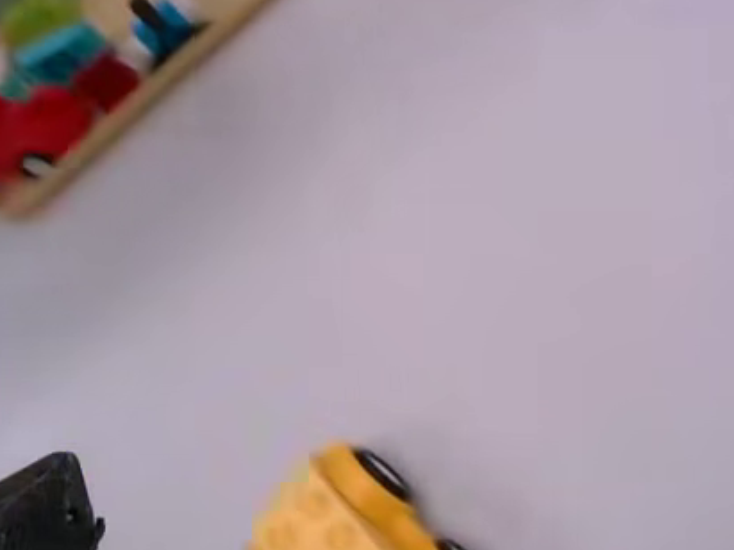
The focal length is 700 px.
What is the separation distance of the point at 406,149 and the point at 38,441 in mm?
244

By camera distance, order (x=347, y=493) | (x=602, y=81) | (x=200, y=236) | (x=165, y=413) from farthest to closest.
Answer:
1. (x=200, y=236)
2. (x=165, y=413)
3. (x=602, y=81)
4. (x=347, y=493)

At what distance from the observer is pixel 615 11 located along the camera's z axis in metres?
0.334

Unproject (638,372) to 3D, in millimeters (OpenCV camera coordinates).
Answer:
(101, 36, 255)

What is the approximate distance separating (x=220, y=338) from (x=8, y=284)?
182 millimetres

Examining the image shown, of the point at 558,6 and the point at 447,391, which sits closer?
the point at 447,391

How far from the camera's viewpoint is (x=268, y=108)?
16.48 inches

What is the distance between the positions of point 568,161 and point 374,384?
13.1 cm

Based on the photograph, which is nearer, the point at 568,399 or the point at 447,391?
the point at 568,399

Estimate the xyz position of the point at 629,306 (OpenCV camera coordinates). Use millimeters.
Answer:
(103, 12, 268)

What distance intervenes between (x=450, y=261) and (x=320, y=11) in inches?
8.45

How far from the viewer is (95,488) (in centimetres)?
35.1

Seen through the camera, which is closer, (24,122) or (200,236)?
(200,236)

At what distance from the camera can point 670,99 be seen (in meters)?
0.299

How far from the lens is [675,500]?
232mm

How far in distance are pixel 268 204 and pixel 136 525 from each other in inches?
6.59

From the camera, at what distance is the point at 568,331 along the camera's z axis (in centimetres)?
27.5

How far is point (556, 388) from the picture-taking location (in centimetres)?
26.8

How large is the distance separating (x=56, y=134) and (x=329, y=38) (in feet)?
0.638

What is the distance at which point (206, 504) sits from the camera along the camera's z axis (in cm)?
31.8

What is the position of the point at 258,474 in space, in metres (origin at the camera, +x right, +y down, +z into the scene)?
(-0.046, 0.086, 0.313)

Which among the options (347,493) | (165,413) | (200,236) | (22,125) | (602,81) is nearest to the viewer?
(347,493)

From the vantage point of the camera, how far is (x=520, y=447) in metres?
0.265
